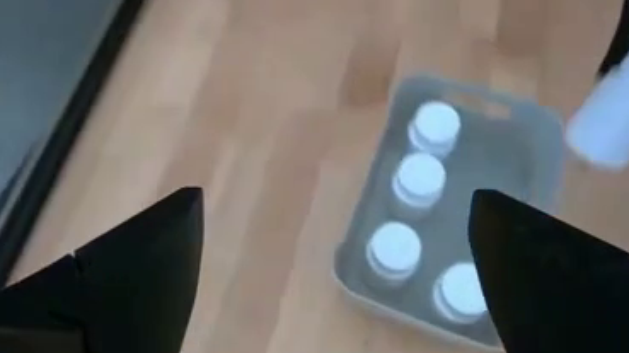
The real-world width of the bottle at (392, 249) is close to 4 cm.
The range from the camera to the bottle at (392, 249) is 41 cm.
